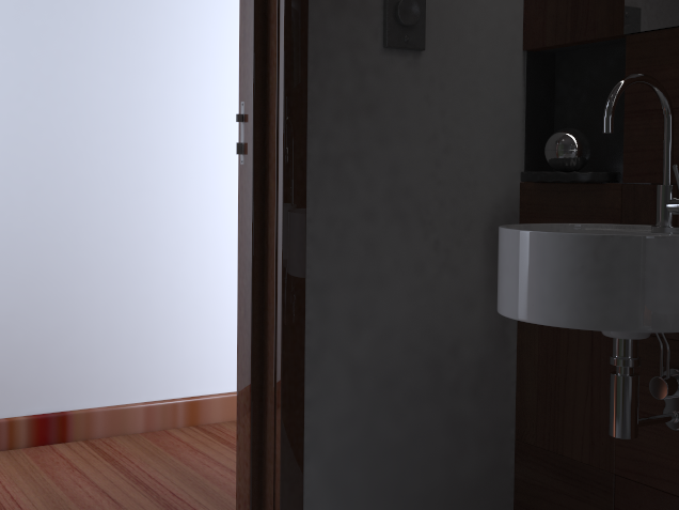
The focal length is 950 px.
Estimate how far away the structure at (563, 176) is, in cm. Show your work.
Endpoints: (521, 176), (617, 177)
Actual span: about 22.2 cm
Span in pixels = sqrt((617 - 521)^2 + (177 - 176)^2) = 96 px
Distance from the camera = focal length * actual span / span in pixels = 950 * 22.2 / 96 = 219.7 cm
